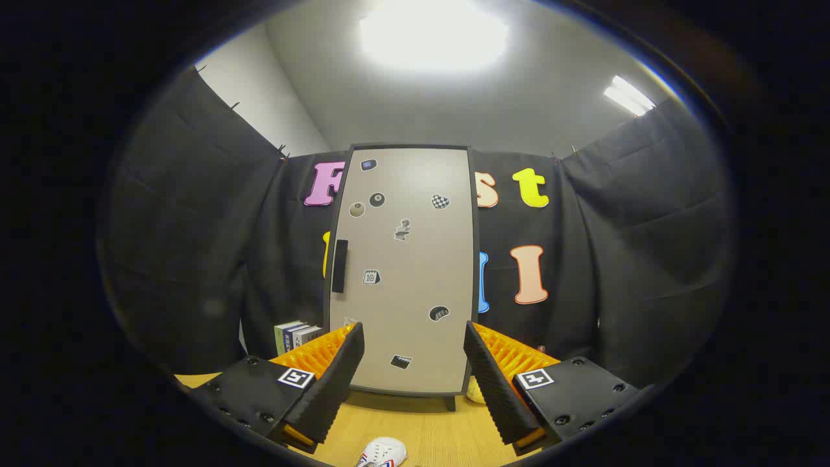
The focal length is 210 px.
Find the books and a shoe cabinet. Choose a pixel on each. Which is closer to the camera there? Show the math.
Books: pixel (297, 334), depth ~ 55.4 cm
Shoe cabinet: pixel (406, 269), depth ~ 50.0 cm
Depths: 50.0 < 55.4
Closer to the camera: shoe cabinet
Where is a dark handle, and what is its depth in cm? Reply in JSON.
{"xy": [339, 266], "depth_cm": 49.6}
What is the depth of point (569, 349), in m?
0.690
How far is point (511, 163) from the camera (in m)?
1.020
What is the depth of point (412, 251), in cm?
50.8
